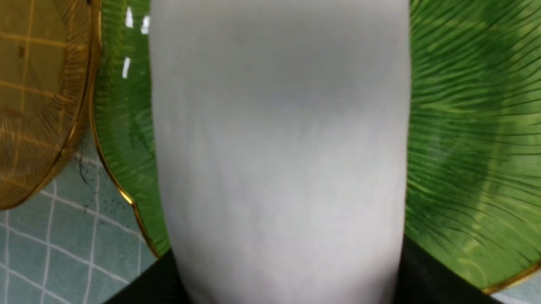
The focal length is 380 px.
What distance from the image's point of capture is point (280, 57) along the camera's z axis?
65 mm

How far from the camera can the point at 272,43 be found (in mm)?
64

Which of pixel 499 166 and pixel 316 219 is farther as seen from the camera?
pixel 499 166

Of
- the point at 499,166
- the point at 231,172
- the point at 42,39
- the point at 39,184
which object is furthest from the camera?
the point at 42,39

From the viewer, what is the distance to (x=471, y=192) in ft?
0.546

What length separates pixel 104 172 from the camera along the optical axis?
26.0 cm

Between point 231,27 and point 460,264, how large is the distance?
0.450 ft

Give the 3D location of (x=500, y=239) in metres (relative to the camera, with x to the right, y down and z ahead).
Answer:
(0.086, 0.031, 0.150)

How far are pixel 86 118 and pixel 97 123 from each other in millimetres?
37

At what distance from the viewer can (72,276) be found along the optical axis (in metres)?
0.288

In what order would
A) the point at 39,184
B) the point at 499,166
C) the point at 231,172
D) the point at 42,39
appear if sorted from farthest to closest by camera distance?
the point at 42,39 > the point at 39,184 > the point at 499,166 > the point at 231,172

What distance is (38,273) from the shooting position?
0.304 m

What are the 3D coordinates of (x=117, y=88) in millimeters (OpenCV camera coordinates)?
(-92, -40, 219)

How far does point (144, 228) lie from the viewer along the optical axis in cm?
20.6

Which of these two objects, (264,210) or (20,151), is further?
(20,151)

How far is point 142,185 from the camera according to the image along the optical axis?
0.216 metres

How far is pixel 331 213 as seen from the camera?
0.073 m

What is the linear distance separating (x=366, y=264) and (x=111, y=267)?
23.6 centimetres

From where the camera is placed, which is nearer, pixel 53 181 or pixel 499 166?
pixel 499 166

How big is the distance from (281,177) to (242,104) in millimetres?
15

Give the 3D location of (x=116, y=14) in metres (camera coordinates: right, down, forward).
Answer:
(-0.089, -0.079, 0.211)

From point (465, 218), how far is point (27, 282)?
327 millimetres

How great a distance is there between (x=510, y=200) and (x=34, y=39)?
32.1 centimetres
